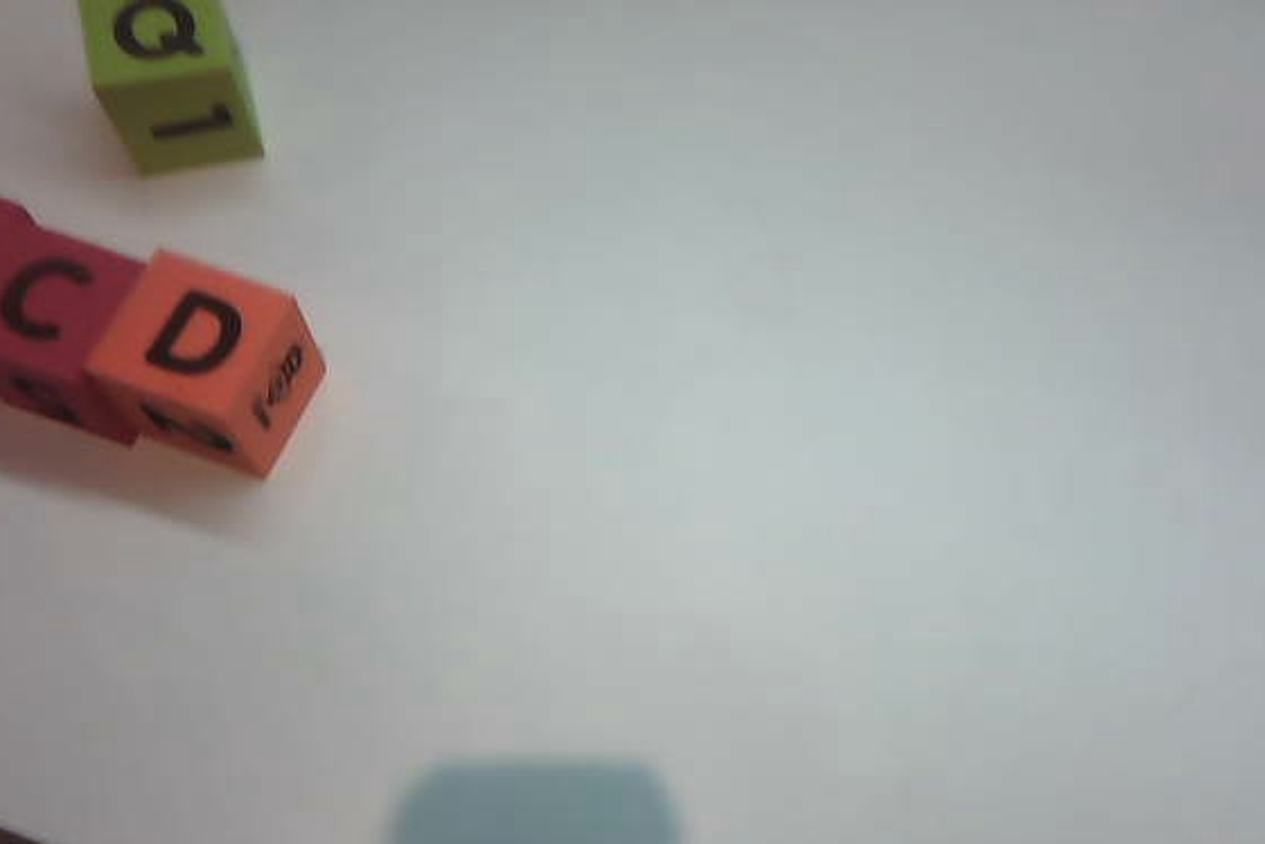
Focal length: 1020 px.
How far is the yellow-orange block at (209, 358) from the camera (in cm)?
36.5
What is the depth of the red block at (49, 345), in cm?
37.1
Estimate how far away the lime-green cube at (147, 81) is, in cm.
35.6
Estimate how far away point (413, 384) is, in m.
0.399
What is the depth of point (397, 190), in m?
0.430
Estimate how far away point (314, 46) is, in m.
0.452
